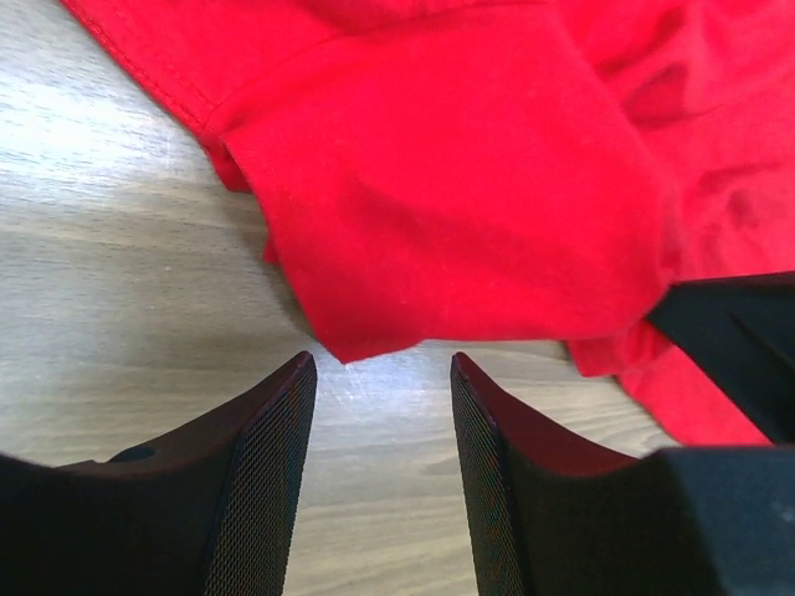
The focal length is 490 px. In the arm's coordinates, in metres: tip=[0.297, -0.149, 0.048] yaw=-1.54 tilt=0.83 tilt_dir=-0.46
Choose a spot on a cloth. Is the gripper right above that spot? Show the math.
Cloth: at (467, 168)
Where the gripper would land: (349, 346)
Gap right in the picture ~ 0.031 m
Gap up in the picture ~ 0.059 m
Picture right, in the arm's axes = (cos(yaw), sin(yaw)) = (cos(-1.54), sin(-1.54)) = (0.031, -1.000)
Picture up, in the arm's axes = (-sin(yaw), cos(yaw)) = (1.000, 0.031)
Move = gap right * picture right + gap up * picture up = 0.031 * (0.031, -1.000) + 0.059 * (1.000, 0.031) = (0.060, -0.029) m
Goal = tip + move = (0.297, -0.149) + (0.060, -0.029) = (0.357, -0.178) m
Distance to move = sqrt(0.060**2 + (-0.029)**2) = 0.067 m
Lined up (within 0.02 m)? 0.067 >= 0.02, so no
